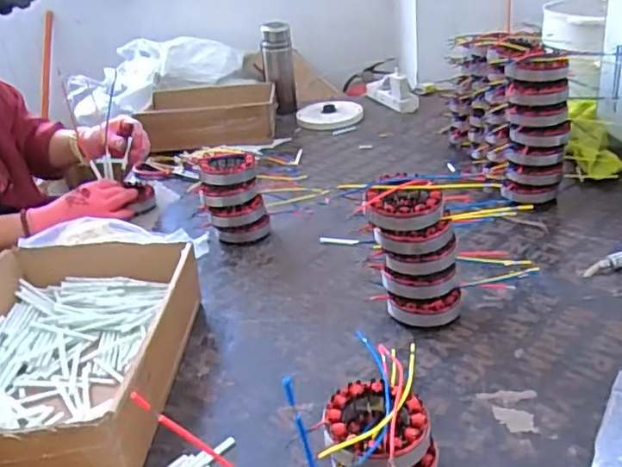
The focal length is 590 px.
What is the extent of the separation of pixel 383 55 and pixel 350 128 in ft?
2.37

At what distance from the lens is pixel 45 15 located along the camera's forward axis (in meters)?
1.89

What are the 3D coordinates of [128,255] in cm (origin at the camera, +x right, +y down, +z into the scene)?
(-23.7, 2.9, 77.3)

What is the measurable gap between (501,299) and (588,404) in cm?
18.6

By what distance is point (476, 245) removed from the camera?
2.730 ft

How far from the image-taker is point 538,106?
0.85 meters

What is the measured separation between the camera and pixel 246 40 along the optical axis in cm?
195.7

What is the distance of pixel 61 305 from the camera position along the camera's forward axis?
736mm

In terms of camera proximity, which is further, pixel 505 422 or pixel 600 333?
pixel 600 333

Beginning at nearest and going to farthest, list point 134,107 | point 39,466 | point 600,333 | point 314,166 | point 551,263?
point 39,466, point 600,333, point 551,263, point 314,166, point 134,107

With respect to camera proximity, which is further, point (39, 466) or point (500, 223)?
point (500, 223)

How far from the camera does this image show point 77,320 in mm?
725

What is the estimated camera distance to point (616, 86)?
101.6cm

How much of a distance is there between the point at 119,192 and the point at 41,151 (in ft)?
0.96

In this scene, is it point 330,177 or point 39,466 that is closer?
point 39,466

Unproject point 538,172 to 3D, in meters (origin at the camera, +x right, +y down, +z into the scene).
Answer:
(0.350, -0.093, 0.912)

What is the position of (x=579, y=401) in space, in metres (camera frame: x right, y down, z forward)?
(0.255, 0.160, 0.564)

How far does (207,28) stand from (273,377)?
1562 mm

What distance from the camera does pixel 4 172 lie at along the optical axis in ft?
3.69

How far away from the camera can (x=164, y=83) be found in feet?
4.92

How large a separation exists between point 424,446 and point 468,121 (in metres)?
0.77

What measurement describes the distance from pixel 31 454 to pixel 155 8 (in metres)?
1.68

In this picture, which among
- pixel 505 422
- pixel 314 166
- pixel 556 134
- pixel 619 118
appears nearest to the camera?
pixel 505 422
